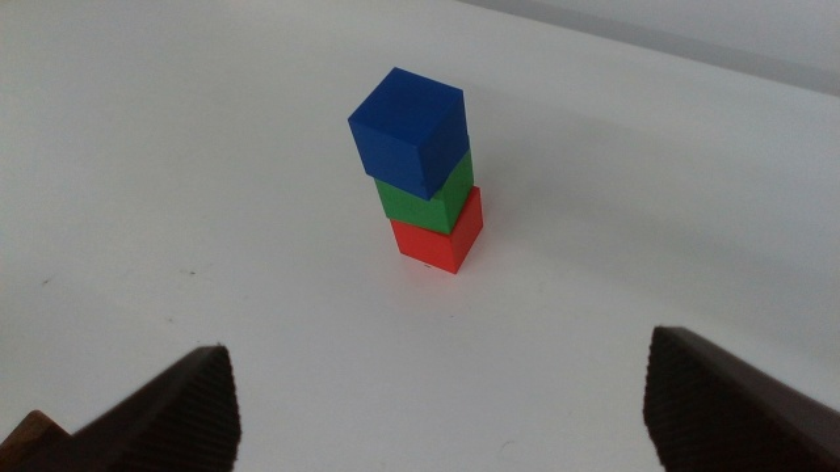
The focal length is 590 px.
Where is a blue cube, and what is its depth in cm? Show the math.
Pixel: (407, 119)
Edge pixels: (358, 108), (463, 153)
Span in pixels = sqrt((463 - 358)**2 + (153 - 108)**2) = 114 px
Real span ~ 7.3 cm
Depth = focal length * real span / span in pixels = 590 * 7.3 / 114 = 37.8 cm
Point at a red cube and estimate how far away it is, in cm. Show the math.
Pixel: (439, 249)
Edge pixels: (405, 254), (481, 222)
Span in pixels = sqrt((481 - 405)**2 + (254 - 222)**2) = 82 px
Real span ~ 6.2 cm
Depth = focal length * real span / span in pixels = 590 * 6.2 / 82 = 44.6 cm
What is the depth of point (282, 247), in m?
0.47
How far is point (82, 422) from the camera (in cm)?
41.1
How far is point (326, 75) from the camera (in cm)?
57.8
